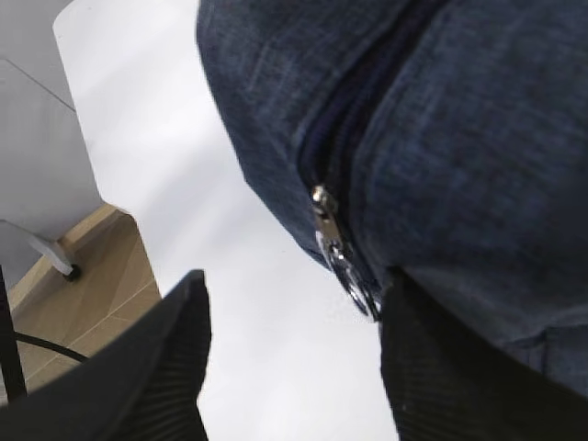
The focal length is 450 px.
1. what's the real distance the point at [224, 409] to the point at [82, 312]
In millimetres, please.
around 1490 millimetres
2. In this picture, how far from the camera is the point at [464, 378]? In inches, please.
around 2.8 inches
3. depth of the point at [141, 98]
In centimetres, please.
around 48.0 centimetres
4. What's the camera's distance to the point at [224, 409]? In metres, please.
around 0.259 metres
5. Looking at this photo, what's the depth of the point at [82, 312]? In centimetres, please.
around 155.5 centimetres
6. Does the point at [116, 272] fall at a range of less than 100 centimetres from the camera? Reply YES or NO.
NO
